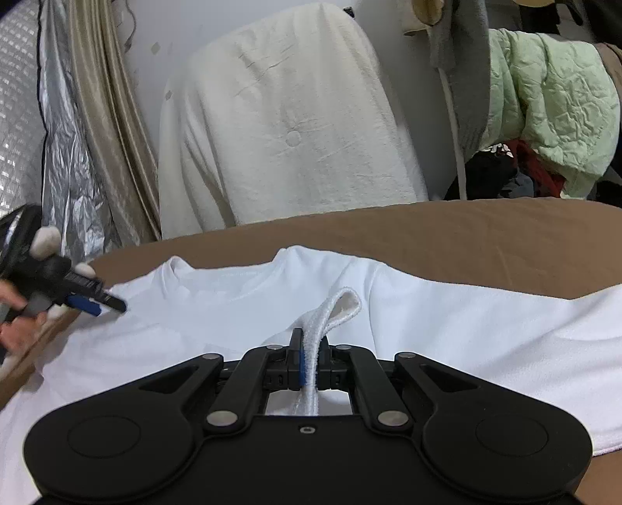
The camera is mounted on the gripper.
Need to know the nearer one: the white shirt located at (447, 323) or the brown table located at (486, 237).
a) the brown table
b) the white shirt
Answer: b) the white shirt
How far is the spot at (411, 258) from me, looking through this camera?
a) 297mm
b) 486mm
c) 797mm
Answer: a) 297mm
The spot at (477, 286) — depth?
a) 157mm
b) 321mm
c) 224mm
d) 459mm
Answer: c) 224mm
